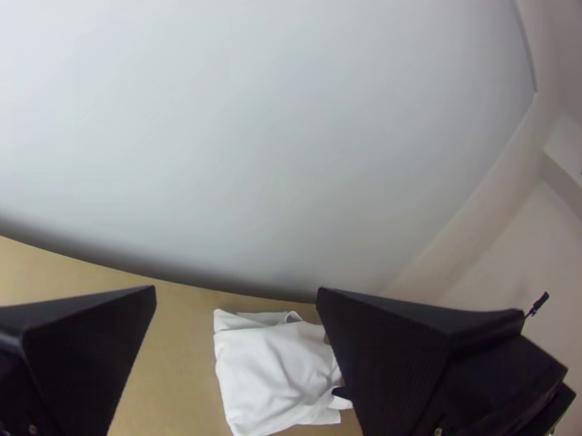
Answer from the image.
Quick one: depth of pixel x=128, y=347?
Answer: About 71 mm
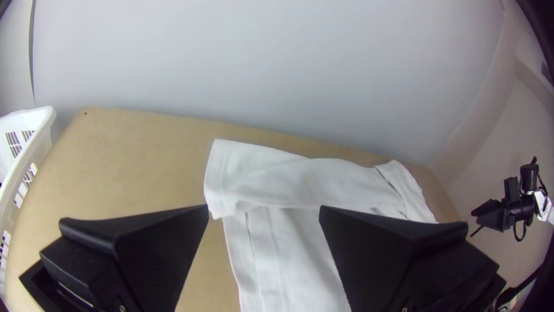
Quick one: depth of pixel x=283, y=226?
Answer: About 248 mm
